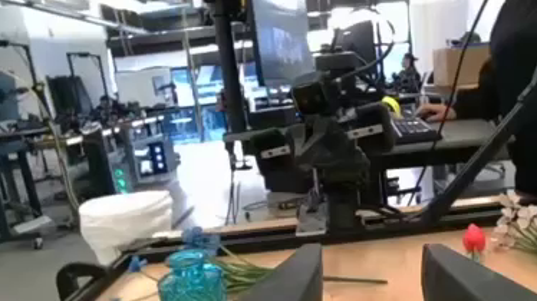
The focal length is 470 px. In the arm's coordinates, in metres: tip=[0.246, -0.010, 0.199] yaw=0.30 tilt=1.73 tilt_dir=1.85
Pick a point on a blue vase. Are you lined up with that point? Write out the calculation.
Blue vase: pixel (190, 293)
Where the gripper would land if lowered straight down: below the image
Error right in the image ≈ -0.139 m
Error up in the image ≈ 0.243 m
Image right, in the arm's axes = (cos(yaw), sin(yaw)) = (cos(0.30), sin(0.30)) = (0.955, 0.296)
Image up, in the arm's axes = (-sin(yaw), cos(yaw)) = (-0.296, 0.955)
Move = error right * image right + error up * image up = -0.139 * (0.955, 0.296) + 0.243 * (-0.296, 0.955) = (-0.205, 0.191) m
Target = tip + move = (0.246, -0.010) + (-0.205, 0.191) = (0.041, 0.181) m
Length of the move = sqrt((-0.205)^2 + 0.191^2) = 0.280 m
Lined up (within 0.02 m)? 0.280 >= 0.02, so no
